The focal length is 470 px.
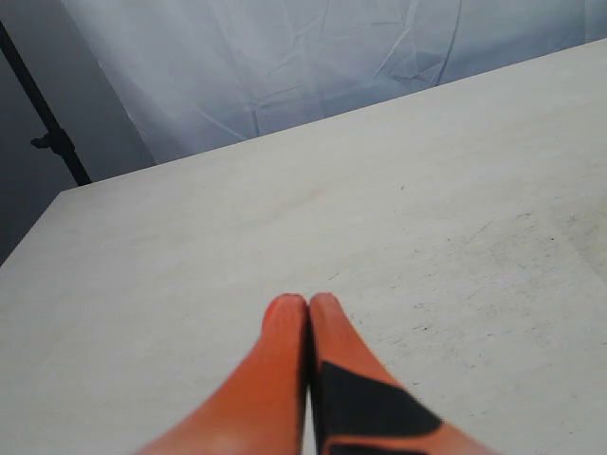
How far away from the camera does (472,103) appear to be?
0.596 metres

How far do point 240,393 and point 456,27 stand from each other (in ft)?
2.378

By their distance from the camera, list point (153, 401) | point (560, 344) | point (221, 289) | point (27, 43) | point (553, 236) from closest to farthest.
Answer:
point (560, 344), point (153, 401), point (553, 236), point (221, 289), point (27, 43)

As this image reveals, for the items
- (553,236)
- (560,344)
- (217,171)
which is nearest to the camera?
(560,344)

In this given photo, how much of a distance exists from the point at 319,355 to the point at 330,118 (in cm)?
61.9

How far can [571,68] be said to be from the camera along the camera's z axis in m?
0.603

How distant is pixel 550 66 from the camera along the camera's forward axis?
0.626m

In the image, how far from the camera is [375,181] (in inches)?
19.93

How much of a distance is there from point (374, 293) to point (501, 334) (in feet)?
0.317

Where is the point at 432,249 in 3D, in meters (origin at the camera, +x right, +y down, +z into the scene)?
(0.109, 0.036, 0.393)

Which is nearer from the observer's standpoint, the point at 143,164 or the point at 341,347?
the point at 341,347

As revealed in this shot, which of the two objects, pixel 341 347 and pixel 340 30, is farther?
pixel 340 30

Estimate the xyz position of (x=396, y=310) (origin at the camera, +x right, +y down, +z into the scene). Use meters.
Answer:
(0.071, 0.078, 0.349)

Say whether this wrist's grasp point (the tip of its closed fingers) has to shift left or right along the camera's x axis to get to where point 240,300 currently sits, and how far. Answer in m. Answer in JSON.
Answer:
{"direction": "left", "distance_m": 0.055}

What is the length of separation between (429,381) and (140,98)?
2.016ft

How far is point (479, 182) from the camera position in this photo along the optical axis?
454 millimetres

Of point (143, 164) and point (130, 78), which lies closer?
point (130, 78)

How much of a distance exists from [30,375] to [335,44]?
0.557m

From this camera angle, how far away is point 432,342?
0.318 metres

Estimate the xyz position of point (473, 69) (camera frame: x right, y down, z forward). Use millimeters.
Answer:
(266, -212, 730)

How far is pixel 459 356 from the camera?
0.998 ft

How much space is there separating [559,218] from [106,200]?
1.831 ft

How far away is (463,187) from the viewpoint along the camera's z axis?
0.454 metres

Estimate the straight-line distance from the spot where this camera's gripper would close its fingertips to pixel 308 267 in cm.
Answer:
29.9

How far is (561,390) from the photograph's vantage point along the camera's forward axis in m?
0.269

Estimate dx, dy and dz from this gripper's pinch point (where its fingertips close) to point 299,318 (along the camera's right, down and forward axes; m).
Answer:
(-0.002, -0.008, -0.019)

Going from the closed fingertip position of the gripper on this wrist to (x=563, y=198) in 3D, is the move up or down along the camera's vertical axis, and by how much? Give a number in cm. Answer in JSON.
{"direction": "up", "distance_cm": 3.9}
